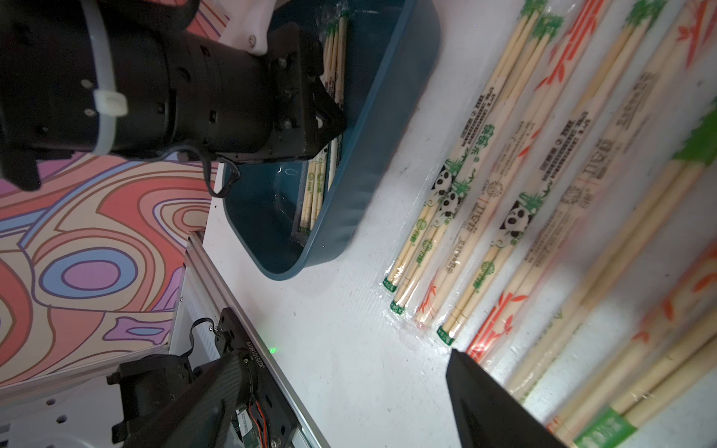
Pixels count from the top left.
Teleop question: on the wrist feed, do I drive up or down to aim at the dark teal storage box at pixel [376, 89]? Up
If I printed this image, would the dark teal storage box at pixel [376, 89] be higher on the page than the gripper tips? Yes
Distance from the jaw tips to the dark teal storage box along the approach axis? Approx. 0.109 m
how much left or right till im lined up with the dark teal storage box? Right: 0.016 m
